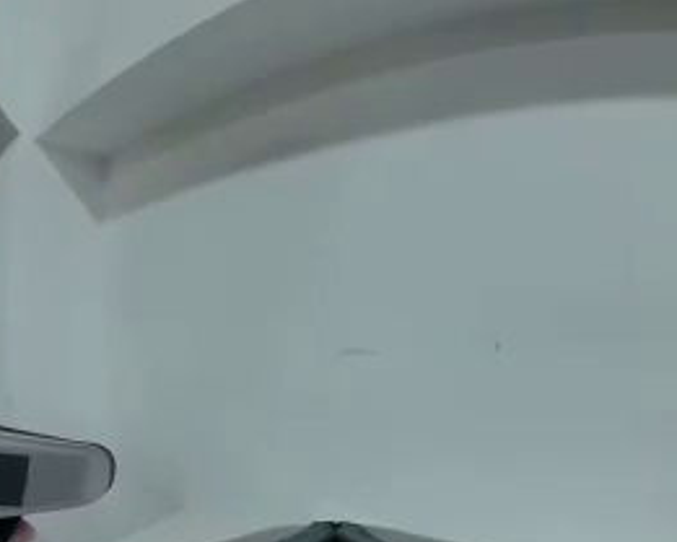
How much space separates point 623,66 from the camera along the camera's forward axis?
1.275ft

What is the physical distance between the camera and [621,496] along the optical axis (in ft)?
1.074

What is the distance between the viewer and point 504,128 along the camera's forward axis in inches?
17.51

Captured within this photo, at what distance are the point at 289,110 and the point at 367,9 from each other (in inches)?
7.28

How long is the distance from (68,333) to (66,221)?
0.225m

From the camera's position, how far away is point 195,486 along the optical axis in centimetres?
58.6

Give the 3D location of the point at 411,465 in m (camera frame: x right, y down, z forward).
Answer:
(0.090, 0.238, 0.438)

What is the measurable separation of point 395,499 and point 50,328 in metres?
0.685

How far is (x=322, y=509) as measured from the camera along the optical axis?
479mm

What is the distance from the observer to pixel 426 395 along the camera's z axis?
17.46 inches

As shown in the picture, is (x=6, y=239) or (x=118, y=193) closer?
(x=6, y=239)

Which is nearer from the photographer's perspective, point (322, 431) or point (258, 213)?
point (322, 431)

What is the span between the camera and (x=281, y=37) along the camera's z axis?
515 mm

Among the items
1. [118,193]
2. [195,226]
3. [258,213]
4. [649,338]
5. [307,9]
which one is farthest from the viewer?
[118,193]

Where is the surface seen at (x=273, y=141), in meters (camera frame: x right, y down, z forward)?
(-0.098, -0.199, 0.591)

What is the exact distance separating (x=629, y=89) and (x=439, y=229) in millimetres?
286

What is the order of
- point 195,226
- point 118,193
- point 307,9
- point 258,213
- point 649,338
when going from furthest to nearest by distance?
point 118,193, point 195,226, point 258,213, point 307,9, point 649,338

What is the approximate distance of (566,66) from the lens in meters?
0.419

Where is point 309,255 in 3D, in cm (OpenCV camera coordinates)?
(-3.9, -2.2, 53.7)

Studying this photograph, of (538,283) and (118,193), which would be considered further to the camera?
(118,193)

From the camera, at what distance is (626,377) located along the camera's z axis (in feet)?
1.146

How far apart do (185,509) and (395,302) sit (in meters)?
0.524

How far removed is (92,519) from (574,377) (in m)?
0.898
